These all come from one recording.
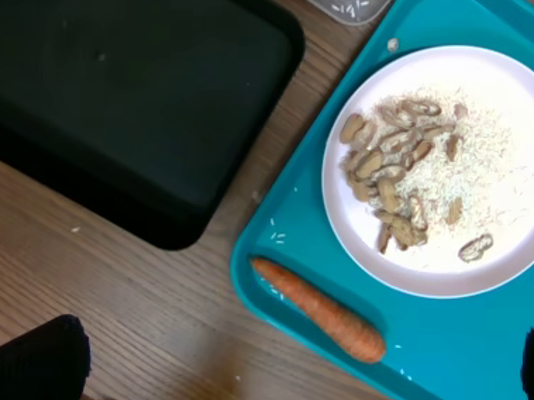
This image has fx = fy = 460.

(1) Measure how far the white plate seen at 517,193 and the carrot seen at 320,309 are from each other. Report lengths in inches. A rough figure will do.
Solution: 7
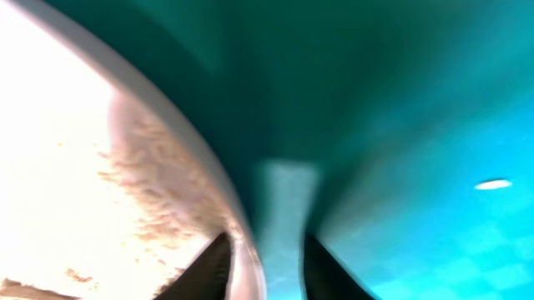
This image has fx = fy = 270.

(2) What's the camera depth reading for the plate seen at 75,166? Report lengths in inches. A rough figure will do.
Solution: 3
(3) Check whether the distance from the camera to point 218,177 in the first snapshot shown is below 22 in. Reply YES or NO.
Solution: YES.
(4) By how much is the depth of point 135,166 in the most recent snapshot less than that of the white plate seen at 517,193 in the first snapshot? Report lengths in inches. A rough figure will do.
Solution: 10
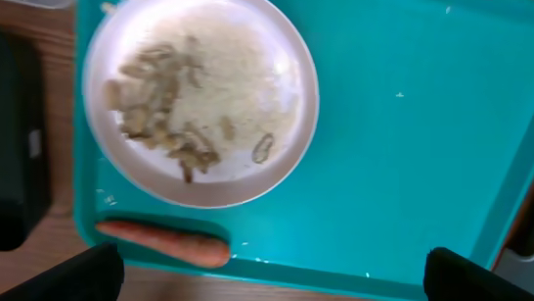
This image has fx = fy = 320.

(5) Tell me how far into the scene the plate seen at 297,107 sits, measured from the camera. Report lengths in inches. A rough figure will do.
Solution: 11
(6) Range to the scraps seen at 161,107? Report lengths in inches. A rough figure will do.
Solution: 10
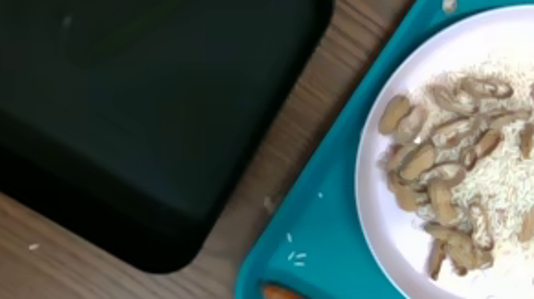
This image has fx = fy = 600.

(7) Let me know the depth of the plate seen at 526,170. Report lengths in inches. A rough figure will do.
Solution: 13
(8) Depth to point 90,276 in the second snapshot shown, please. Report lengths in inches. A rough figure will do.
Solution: 4
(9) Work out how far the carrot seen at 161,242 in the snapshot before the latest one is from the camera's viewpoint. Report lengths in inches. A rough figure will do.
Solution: 12
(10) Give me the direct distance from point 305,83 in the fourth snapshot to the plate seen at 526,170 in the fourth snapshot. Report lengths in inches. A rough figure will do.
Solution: 5
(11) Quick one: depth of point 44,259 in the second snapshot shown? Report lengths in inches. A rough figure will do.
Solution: 4
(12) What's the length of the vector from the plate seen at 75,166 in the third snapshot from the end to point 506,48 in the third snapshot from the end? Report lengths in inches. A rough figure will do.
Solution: 4
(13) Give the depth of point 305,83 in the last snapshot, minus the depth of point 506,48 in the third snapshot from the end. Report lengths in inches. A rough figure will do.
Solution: 11
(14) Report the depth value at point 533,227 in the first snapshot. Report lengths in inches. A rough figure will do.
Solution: 13
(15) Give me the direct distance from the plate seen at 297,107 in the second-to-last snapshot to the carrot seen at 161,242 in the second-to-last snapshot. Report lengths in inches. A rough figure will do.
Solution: 7
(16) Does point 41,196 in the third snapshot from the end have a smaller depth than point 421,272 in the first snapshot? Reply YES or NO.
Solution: YES.
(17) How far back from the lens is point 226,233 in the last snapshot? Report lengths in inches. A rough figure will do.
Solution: 14
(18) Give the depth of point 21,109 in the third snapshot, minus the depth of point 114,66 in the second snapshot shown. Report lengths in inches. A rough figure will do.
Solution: 7
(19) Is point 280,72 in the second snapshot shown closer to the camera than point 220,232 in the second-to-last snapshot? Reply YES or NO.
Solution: YES.
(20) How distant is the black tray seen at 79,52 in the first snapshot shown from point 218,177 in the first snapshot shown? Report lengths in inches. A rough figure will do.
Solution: 5
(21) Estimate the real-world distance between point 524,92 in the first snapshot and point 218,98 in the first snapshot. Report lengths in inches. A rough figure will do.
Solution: 9
